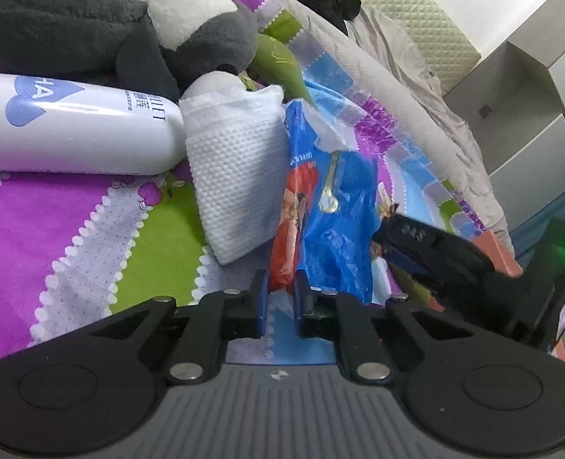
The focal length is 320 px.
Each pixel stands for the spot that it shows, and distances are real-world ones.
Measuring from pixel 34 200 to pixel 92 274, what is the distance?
6.2 centimetres

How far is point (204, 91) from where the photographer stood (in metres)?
0.217

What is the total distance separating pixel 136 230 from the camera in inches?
7.60

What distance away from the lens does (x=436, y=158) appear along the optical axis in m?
0.603

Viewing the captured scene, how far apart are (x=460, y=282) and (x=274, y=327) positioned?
0.411ft

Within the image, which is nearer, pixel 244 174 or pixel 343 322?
pixel 343 322

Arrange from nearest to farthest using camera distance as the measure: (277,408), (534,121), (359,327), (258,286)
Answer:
(277,408) → (359,327) → (258,286) → (534,121)

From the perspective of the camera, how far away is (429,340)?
0.225ft

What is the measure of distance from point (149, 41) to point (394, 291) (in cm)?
34.4

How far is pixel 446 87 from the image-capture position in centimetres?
168.0

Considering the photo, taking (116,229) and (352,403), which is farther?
(116,229)

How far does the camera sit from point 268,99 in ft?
0.721

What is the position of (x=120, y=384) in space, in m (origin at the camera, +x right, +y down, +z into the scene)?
(-0.032, 0.032, 0.052)

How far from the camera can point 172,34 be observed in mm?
210

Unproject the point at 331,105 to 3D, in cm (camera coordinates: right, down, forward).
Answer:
(7.8, -19.6, 47.4)

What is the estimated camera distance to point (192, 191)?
0.237 meters

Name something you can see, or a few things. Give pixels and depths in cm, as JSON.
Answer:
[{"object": "striped bedspread", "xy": [49, 225], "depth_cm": 14.8}, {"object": "white folded cloth", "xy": [234, 187], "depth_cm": 21.0}, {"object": "white bottle", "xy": [49, 128], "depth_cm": 13.4}]
